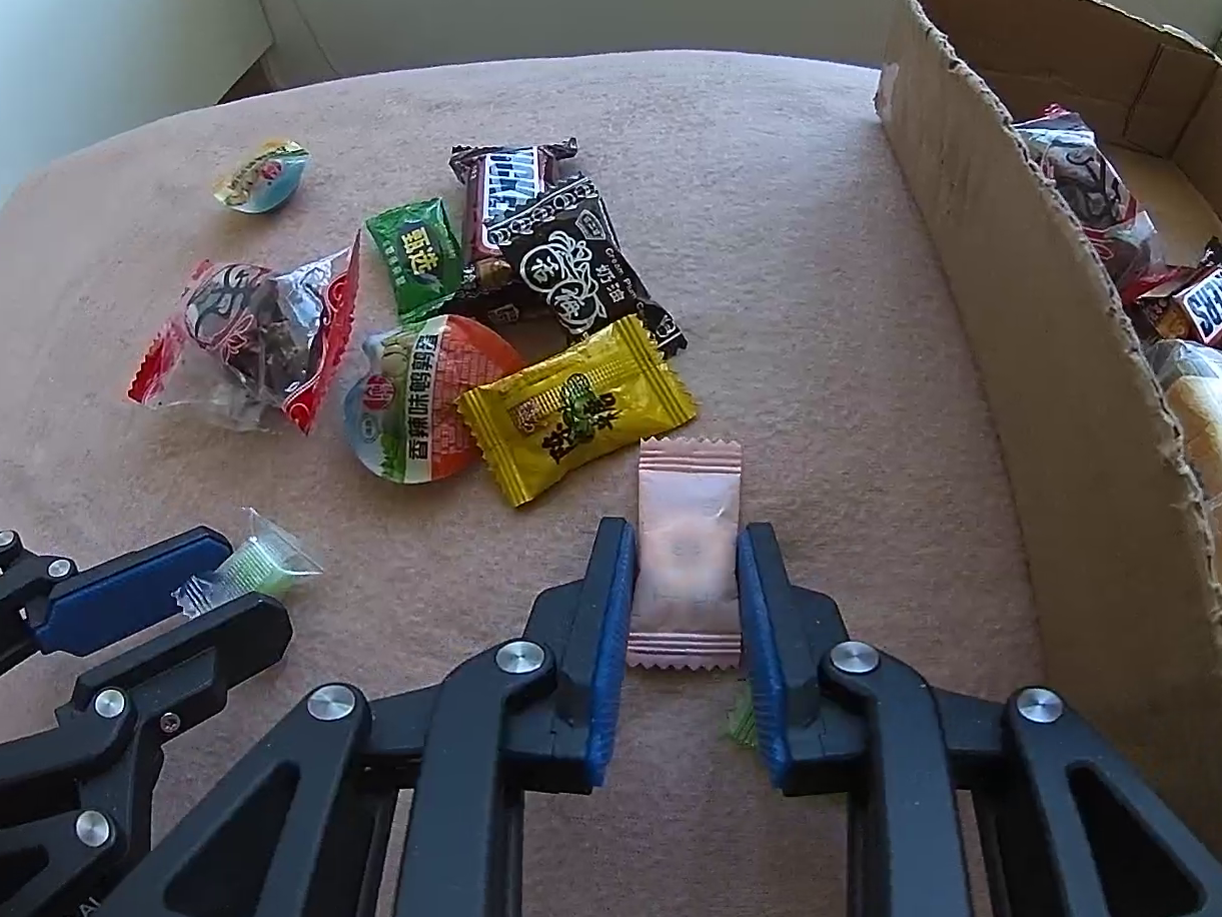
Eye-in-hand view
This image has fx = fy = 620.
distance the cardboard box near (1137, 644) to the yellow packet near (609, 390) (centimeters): 11.6
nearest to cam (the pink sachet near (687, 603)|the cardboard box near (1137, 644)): cardboard box
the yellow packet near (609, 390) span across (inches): 0.9
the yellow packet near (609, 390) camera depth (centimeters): 13.6
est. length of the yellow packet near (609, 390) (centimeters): 4.6
